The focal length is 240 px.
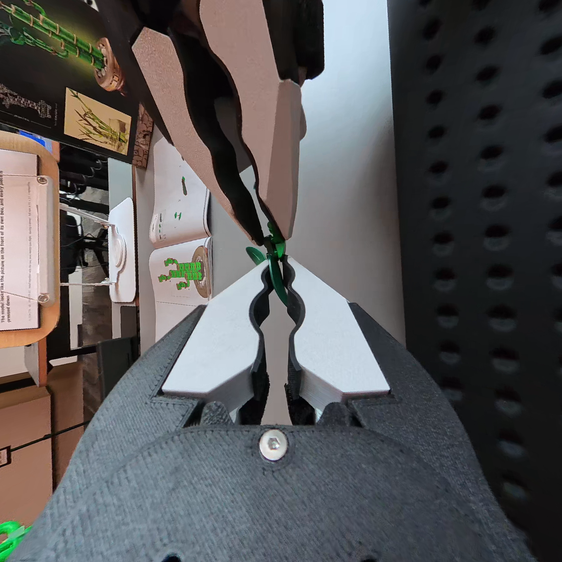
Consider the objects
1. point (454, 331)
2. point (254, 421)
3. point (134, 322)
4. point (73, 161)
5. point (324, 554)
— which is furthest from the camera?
point (73, 161)

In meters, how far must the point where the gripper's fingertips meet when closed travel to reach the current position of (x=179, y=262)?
0.263

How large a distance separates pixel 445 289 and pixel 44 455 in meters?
7.286

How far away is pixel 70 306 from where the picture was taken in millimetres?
3671

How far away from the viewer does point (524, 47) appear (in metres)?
0.118

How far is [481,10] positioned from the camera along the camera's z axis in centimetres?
12.8

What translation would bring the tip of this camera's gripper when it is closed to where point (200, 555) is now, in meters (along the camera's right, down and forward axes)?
(-0.012, 0.058, -0.115)

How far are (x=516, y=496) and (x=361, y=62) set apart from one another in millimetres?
302

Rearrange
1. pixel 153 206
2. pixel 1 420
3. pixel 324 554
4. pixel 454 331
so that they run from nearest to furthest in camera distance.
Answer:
pixel 324 554
pixel 454 331
pixel 153 206
pixel 1 420

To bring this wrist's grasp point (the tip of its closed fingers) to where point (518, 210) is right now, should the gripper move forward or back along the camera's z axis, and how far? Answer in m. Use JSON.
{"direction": "back", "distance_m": 0.032}

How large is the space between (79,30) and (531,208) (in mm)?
569

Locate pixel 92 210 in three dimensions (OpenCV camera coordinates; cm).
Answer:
(-141.8, -53.0, 176.9)

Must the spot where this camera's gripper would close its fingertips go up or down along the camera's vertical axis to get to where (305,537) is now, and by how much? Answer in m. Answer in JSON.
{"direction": "down", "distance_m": 0.057}

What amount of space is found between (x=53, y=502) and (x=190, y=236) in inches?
13.32

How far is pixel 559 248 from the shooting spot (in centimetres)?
11.2

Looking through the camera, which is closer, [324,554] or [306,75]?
[324,554]

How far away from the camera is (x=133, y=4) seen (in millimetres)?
96

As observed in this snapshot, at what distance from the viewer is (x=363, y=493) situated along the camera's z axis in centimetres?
4.3

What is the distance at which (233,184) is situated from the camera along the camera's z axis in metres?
0.120

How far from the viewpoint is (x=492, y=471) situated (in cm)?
12.7

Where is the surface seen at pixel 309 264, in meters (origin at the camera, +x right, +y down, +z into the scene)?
(0.027, -0.016, 0.225)

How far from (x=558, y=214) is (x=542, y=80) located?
0.066 meters

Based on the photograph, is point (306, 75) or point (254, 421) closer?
point (306, 75)

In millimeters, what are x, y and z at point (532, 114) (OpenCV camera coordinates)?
(125, -83, 117)

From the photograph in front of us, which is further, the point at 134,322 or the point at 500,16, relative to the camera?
the point at 134,322

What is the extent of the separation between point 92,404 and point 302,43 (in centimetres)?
471.6

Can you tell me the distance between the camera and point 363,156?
0.627ft
